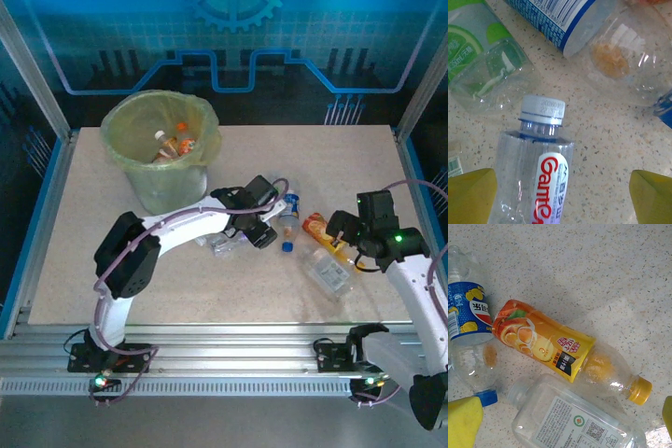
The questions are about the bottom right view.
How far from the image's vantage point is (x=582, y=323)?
26.6 cm

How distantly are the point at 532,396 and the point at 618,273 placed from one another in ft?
0.678

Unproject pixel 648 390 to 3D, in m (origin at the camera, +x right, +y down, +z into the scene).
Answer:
(0.096, 0.060, 0.193)

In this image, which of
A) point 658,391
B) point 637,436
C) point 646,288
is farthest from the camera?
point 646,288

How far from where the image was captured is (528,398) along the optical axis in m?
0.217

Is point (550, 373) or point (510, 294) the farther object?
point (510, 294)

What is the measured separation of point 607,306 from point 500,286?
6.97 inches

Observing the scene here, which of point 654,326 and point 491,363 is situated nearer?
point 654,326

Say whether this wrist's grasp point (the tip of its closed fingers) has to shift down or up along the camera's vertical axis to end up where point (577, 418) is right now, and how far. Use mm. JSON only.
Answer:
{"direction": "down", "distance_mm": 56}

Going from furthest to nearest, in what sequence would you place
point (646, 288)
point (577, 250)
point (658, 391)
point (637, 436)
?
point (577, 250), point (646, 288), point (658, 391), point (637, 436)

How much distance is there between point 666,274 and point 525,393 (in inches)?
9.72

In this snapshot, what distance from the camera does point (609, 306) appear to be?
0.260m

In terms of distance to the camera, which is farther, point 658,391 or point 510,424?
point 510,424

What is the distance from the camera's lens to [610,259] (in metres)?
0.269

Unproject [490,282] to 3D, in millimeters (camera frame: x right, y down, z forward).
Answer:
(-116, -91, 313)

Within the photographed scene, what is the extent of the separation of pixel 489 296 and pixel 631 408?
0.905ft

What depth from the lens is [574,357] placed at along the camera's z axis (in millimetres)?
200

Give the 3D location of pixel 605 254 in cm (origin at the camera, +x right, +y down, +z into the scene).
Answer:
(6.9, -12.3, 27.2)

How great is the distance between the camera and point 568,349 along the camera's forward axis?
204 mm

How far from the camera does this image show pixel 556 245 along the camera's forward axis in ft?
0.963

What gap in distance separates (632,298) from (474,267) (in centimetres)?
24.1

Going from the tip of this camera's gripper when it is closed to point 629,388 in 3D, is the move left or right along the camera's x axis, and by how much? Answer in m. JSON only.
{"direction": "right", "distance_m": 0.071}

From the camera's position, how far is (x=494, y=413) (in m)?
0.278

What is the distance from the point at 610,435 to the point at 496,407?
17.6cm

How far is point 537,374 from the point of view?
0.271 meters

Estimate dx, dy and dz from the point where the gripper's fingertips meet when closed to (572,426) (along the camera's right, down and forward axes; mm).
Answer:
(8, 65, 107)

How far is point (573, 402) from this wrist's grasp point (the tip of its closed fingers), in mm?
120
